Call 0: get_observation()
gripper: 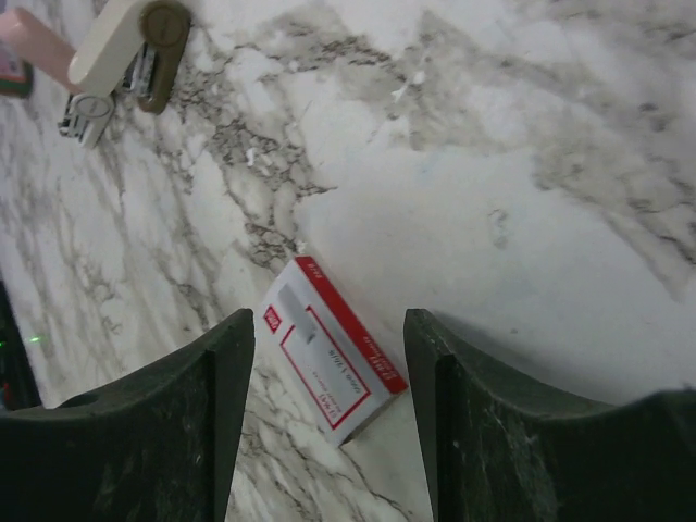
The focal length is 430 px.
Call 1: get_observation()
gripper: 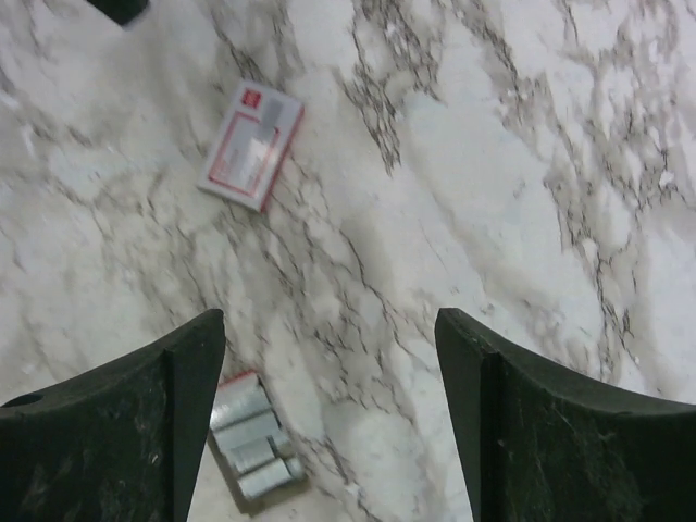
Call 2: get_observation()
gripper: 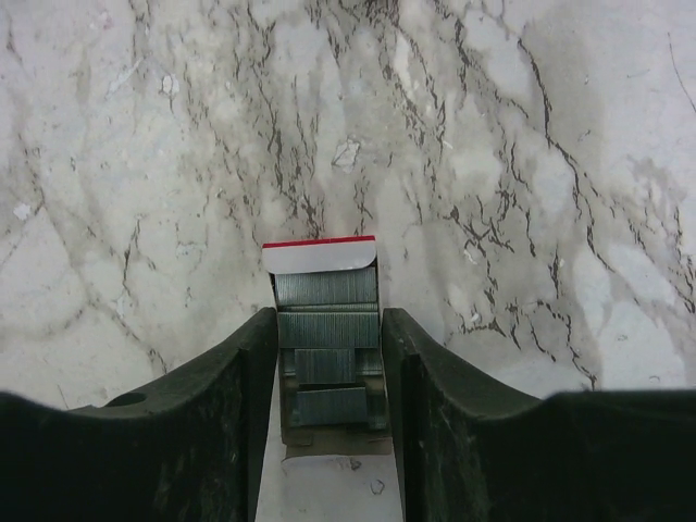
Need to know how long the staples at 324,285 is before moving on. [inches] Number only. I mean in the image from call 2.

1.3

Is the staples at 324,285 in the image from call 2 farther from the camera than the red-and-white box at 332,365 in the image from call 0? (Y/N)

N.

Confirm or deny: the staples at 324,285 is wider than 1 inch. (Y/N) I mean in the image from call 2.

N.

